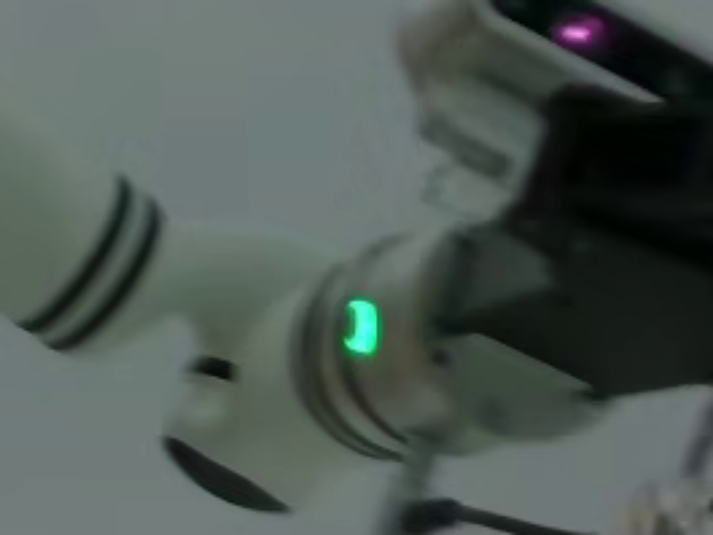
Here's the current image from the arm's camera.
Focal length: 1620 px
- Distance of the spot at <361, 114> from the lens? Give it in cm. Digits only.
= 77.2
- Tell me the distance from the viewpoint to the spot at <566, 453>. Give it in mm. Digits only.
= 786
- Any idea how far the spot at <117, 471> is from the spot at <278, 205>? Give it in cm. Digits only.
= 15.0
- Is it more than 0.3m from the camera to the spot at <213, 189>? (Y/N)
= Y
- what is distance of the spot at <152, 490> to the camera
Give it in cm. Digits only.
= 77.5
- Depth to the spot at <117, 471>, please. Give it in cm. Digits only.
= 77.4
